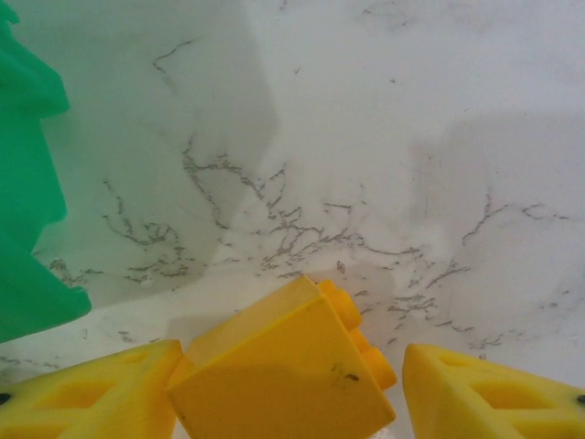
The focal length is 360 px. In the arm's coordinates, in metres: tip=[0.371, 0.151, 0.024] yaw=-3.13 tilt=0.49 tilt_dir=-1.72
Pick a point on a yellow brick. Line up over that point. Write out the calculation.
Yellow brick: pixel (274, 384)
Spot straight below the gripper: (294, 361)
Offset right in the image ≈ -0.006 m
Offset up in the image ≈ 0.002 m
Image right, in the arm's axes = (cos(yaw), sin(yaw)) = (cos(-3.13), sin(-3.13)) = (-1.000, -0.012)
Image up, in the arm's axes = (-sin(yaw), cos(yaw)) = (0.012, -1.000)
Move = offset right × image right + offset up × image up = -0.006 × (-1.000, -0.012) + 0.002 × (0.012, -1.000) = (0.006, -0.002) m
Target = tip + move = (0.371, 0.151) + (0.006, -0.002) = (0.377, 0.149) m
Distance to move = √(0.006² + (-0.002)²) = 0.006 m
Lined up before the move (within 0.02 m)? 0.006 < 0.02, so yes
